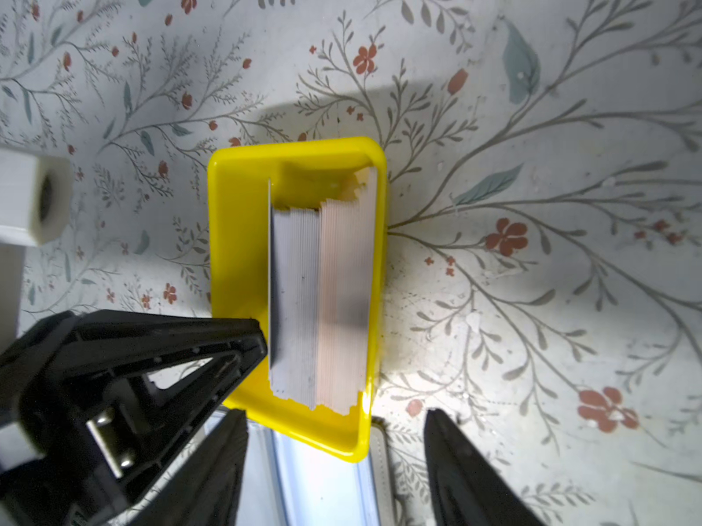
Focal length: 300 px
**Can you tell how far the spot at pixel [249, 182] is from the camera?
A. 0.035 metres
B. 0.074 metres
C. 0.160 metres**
C.

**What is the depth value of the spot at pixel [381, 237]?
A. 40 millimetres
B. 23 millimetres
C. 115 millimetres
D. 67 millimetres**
C.

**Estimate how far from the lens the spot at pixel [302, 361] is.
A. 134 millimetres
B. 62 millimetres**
A.

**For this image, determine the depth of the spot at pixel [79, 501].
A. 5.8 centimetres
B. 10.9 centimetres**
B.

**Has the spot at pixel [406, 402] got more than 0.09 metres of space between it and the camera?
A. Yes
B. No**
A.

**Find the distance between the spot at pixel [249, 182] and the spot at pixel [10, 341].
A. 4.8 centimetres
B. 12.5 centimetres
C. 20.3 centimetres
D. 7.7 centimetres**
B.

